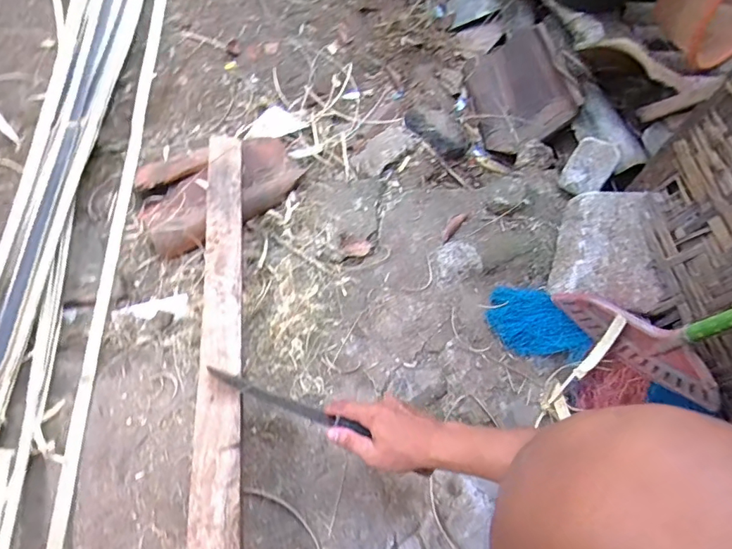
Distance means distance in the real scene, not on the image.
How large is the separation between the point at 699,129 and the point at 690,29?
32.9 centimetres

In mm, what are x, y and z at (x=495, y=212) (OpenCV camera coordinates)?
(235, -112, 884)

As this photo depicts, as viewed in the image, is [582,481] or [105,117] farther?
[105,117]

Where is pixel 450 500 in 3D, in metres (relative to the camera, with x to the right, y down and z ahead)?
(0.112, 0.301, 0.650)

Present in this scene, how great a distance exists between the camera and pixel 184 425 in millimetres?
663

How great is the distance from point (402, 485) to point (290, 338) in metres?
0.259

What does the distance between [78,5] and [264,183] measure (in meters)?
0.663

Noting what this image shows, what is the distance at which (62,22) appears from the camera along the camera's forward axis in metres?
1.088

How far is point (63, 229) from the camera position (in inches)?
31.97

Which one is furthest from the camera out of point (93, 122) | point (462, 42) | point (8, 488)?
point (462, 42)

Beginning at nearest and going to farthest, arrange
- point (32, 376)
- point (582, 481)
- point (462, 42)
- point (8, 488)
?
1. point (582, 481)
2. point (8, 488)
3. point (32, 376)
4. point (462, 42)

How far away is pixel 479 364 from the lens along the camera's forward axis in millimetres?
752

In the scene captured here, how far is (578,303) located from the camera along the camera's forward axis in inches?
27.93

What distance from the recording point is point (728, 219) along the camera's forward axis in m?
0.674

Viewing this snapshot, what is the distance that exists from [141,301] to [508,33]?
38.74 inches

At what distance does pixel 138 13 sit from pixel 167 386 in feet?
2.914

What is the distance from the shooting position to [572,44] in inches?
38.07

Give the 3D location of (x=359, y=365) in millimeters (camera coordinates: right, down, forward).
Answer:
(-10, 137, 730)

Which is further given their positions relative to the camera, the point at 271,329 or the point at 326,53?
the point at 326,53

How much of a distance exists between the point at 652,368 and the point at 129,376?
2.403 ft

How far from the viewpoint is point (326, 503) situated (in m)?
0.632

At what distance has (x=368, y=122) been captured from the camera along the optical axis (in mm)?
1030

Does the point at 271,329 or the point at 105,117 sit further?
the point at 105,117
